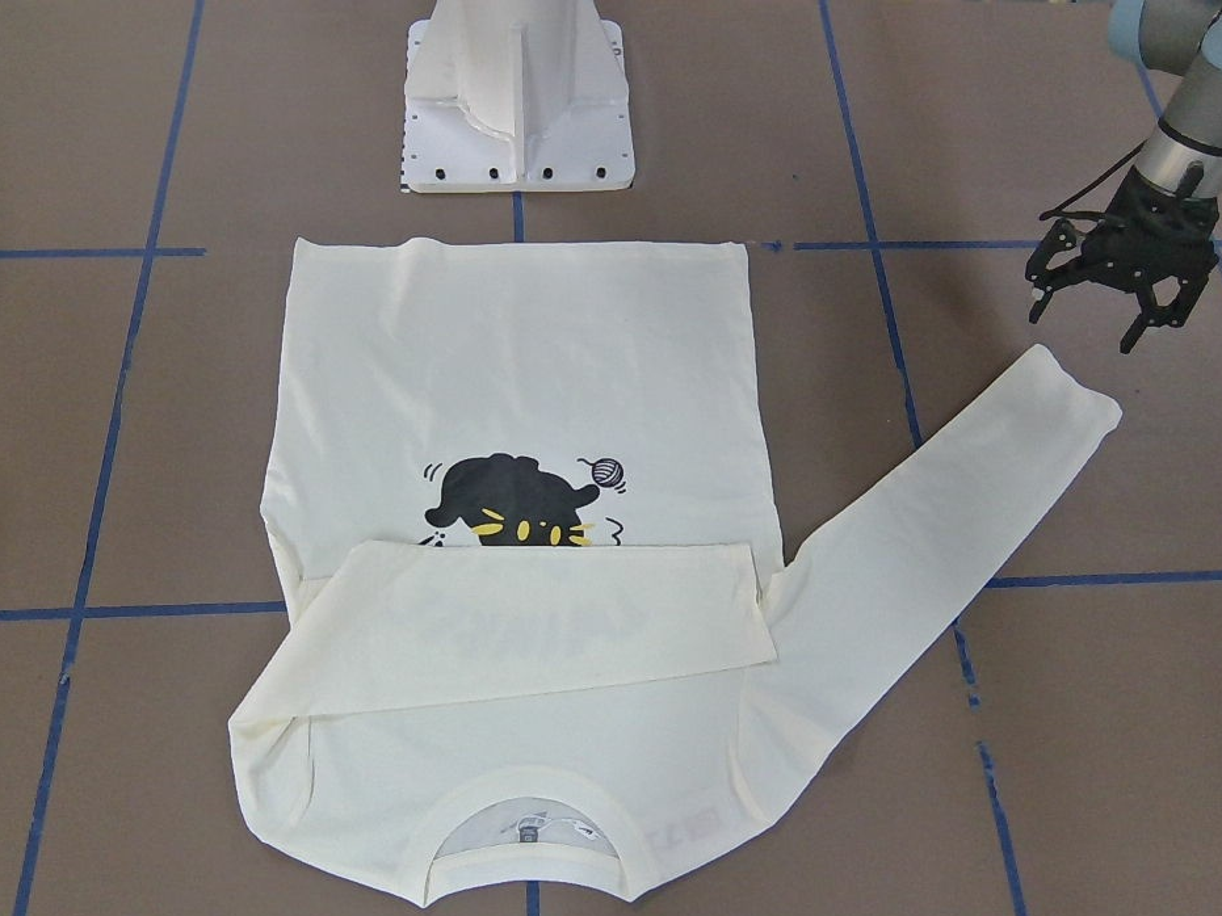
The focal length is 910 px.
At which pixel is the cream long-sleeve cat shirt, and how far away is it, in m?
(562, 641), 0.806 m
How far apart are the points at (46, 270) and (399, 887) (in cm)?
73.5
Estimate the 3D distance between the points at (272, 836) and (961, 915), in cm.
55.8
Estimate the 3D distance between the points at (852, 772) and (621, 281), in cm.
54.4
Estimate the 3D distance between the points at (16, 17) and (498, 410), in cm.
80.9
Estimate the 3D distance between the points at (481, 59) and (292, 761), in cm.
72.8
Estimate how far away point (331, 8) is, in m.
1.135
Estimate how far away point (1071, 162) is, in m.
1.085
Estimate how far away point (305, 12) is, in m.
1.135
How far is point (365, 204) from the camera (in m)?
1.013
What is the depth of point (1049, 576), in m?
0.865
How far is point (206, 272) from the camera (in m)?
0.968
